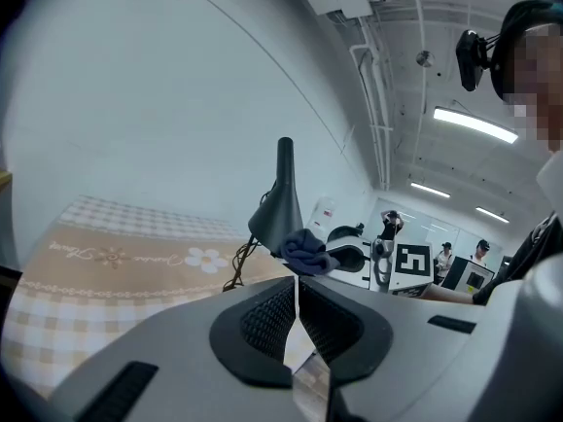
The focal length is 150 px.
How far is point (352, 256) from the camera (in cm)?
25.4
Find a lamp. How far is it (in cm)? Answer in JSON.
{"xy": [275, 218], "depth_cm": 28.3}
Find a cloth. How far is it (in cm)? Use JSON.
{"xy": [306, 255], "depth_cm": 20.7}
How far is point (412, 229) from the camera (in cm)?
378.1
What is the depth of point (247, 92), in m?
0.93
